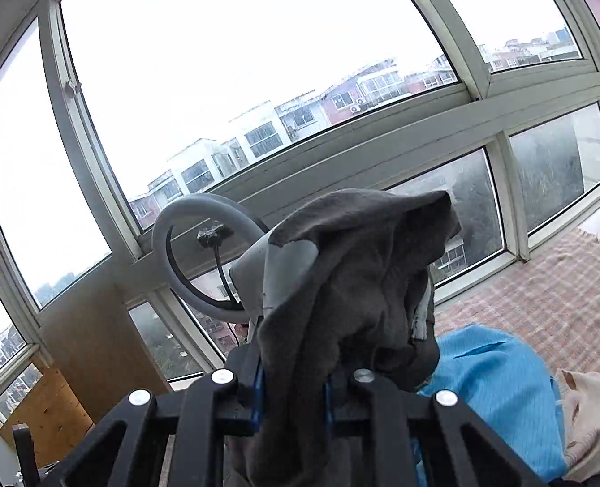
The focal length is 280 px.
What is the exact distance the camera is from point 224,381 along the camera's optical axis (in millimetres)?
74

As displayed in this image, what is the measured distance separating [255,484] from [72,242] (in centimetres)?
83.6

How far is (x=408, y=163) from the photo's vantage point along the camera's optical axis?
1.605 feet

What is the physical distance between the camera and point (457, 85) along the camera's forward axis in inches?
19.17

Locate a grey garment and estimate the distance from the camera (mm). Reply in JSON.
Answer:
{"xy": [355, 275], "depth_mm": 97}

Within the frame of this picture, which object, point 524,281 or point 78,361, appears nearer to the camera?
point 524,281

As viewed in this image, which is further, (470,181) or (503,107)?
(470,181)

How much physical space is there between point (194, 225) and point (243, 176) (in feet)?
0.482

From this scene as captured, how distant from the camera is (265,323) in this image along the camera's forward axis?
8.6 centimetres

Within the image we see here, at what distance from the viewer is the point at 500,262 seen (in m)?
0.591

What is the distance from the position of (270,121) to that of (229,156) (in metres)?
0.121

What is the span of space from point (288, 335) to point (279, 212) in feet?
1.457

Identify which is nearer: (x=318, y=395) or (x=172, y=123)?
(x=318, y=395)

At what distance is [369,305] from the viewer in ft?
0.311

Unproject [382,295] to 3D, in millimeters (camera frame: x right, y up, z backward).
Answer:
(32, -20, -102)

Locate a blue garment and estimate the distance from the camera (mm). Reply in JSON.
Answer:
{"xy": [498, 396], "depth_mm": 196}

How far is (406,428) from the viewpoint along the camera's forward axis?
0.179 feet

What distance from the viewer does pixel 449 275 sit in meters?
0.648

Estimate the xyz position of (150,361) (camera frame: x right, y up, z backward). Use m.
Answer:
(-0.379, -0.298, -0.577)
